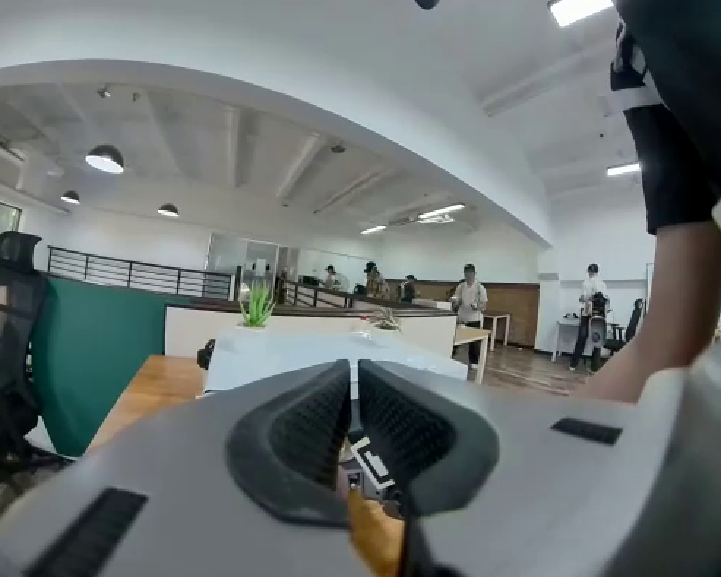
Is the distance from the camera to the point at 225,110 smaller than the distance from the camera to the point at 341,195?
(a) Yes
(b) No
a
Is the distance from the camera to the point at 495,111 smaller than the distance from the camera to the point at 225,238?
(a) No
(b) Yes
b
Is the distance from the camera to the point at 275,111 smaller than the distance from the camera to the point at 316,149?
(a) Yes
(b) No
a
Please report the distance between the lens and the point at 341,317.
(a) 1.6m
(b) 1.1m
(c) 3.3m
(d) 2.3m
b
